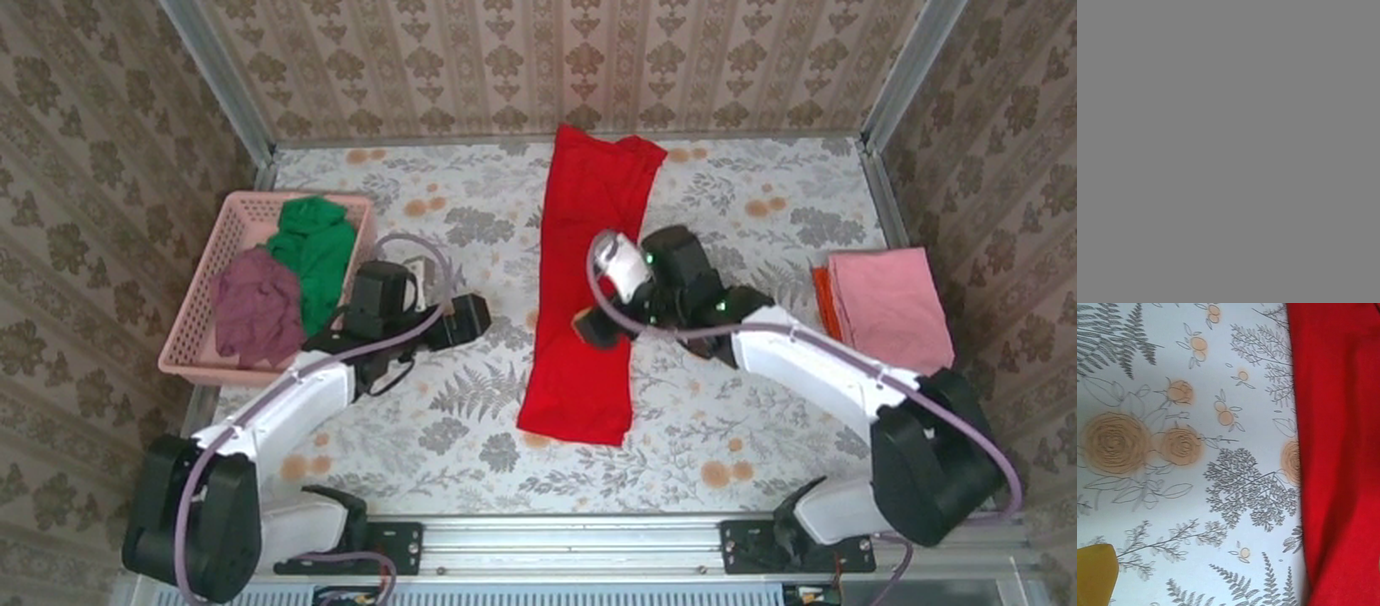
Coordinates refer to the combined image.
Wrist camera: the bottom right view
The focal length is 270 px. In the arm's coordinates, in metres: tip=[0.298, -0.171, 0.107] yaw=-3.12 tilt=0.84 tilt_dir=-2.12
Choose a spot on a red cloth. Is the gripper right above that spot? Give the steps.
Red cloth: pixel (1350, 464)
Where the gripper would land: (1174, 539)
Offset right in the image ≈ 0.158 m
Offset up in the image ≈ 0.061 m
Image right, in the arm's axes = (cos(yaw), sin(yaw)) = (cos(-3.12), sin(-3.12)) = (-1.000, -0.022)
Image up, in the arm's axes = (-sin(yaw), cos(yaw)) = (0.022, -1.000)
Move = offset right × image right + offset up × image up = 0.158 × (-1.000, -0.022) + 0.061 × (0.022, -1.000) = (-0.157, -0.064) m
Target = tip + move = (0.298, -0.171) + (-0.157, -0.064) = (0.141, -0.235) m
Distance to move = √((-0.157)² + (-0.064)²) = 0.170 m
Lined up (within 0.02 m)? 0.170 ≥ 0.02, so no
